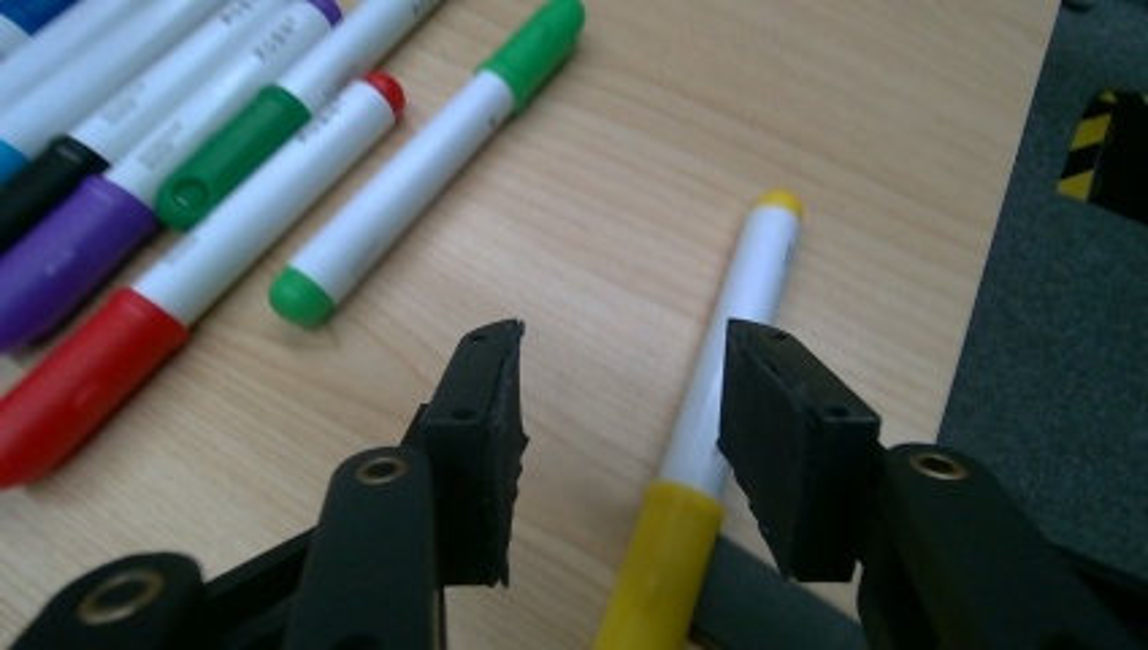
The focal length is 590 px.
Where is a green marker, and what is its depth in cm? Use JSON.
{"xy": [339, 255], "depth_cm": 14.8}
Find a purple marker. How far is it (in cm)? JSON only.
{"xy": [101, 223], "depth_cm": 14.4}
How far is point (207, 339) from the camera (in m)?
0.148
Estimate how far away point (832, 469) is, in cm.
7.0
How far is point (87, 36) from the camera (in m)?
0.171
